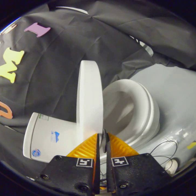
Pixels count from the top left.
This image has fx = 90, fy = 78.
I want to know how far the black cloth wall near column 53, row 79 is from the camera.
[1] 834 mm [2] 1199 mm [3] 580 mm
1
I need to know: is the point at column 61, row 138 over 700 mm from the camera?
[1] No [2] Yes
1
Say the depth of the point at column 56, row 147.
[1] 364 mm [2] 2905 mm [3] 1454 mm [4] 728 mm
1
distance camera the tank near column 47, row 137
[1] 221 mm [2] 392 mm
2
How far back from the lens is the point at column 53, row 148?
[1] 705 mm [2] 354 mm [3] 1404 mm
2
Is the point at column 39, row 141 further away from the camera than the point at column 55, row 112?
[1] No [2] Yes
1
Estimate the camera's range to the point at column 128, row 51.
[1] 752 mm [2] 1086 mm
1
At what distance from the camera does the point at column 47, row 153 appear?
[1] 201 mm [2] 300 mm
2
